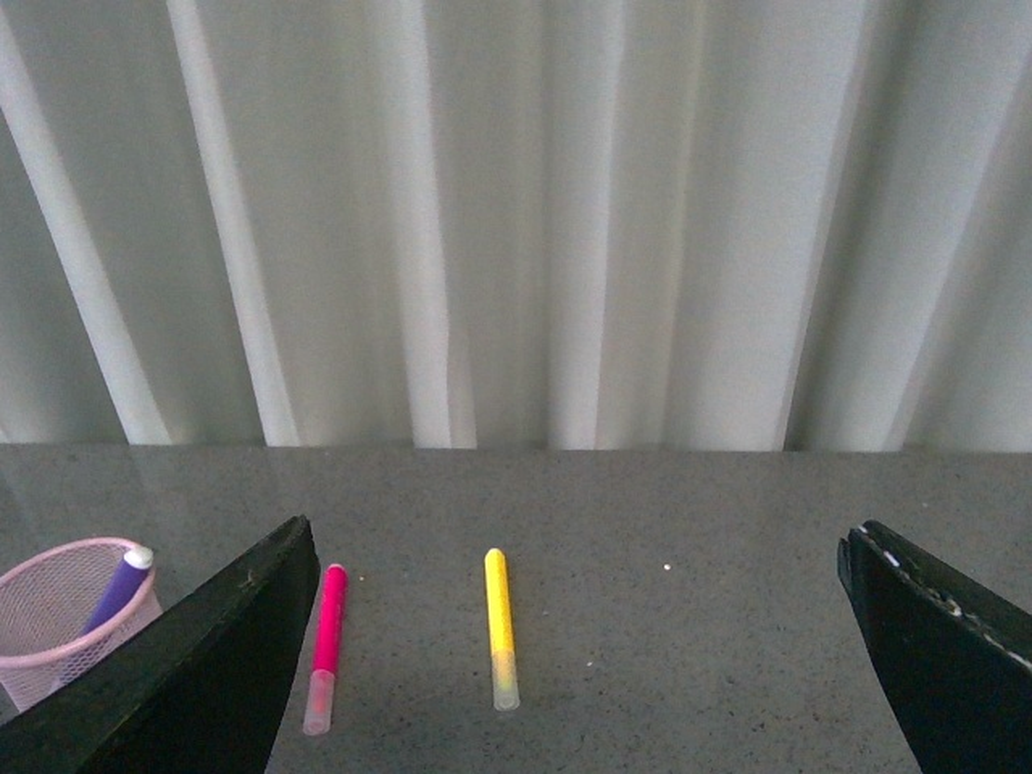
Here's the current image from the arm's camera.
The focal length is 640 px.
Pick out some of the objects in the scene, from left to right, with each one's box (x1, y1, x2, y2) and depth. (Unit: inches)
- pink mesh cup: [0, 537, 161, 711], 14.9 in
- purple marker: [81, 547, 153, 635], 14.3 in
- pink marker: [303, 564, 348, 735], 15.1 in
- yellow marker: [484, 548, 519, 711], 15.8 in

